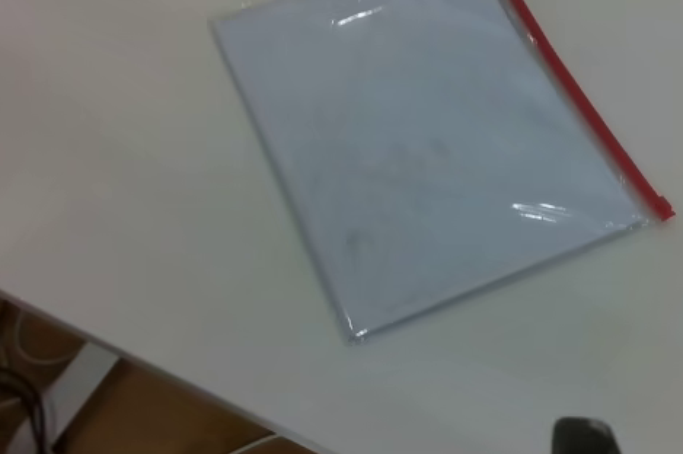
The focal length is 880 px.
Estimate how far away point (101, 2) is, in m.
0.709
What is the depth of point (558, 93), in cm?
65.0
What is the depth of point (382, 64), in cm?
66.8
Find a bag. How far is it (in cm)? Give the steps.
Pixel: (424, 128)
Opposite edges: (282, 187), (563, 66)
Size in the image = √((563 - 282)² + (187 - 66)²) = 306 px
Actual size ≈ 22.7 cm
Depth = focal length · actual size / size in the image = 880 · 22.7 / 306 = 65.3 cm
